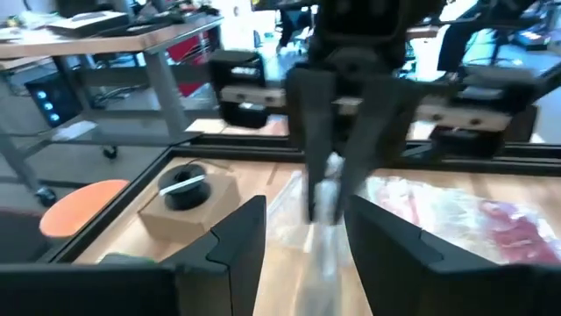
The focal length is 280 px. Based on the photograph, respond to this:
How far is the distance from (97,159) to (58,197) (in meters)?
0.498

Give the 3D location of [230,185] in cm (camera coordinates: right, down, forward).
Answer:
(-7.9, 3.9, 43.9)

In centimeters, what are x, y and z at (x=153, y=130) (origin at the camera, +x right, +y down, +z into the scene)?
(-82.9, -19.4, 182.5)

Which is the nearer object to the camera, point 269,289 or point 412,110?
point 412,110

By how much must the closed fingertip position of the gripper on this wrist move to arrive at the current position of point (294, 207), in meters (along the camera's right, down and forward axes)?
(0.009, 0.054, 0.332)

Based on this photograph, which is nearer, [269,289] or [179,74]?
[269,289]

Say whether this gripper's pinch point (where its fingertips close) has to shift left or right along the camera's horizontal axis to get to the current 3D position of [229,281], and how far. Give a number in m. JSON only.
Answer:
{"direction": "left", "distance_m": 0.021}

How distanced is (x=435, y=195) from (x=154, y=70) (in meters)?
1.138

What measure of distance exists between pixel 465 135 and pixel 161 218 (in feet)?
1.189

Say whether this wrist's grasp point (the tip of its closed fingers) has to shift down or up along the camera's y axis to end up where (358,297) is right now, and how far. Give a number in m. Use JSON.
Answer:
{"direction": "down", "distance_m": 0.134}

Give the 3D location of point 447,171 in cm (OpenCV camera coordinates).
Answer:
(28.3, 1.9, 48.4)

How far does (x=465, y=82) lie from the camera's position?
0.518 ft

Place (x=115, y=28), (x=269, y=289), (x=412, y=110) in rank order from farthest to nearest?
(x=115, y=28), (x=269, y=289), (x=412, y=110)

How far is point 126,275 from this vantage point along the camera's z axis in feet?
0.110

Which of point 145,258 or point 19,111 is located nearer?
point 145,258

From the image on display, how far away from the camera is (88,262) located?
39.5 cm

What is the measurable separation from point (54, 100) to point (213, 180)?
338.0 cm

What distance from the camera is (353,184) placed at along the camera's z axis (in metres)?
0.136

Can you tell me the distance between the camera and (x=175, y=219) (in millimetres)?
380

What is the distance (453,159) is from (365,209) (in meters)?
0.472

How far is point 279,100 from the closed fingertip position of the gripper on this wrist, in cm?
10.1

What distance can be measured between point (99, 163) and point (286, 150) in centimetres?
232.3

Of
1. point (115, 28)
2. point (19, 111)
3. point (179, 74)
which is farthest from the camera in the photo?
point (19, 111)

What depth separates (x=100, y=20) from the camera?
42.99 inches

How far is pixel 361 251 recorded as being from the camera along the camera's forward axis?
0.089 m

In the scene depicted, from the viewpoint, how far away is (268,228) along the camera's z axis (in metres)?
0.414

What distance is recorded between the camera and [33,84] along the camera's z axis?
111.02 inches
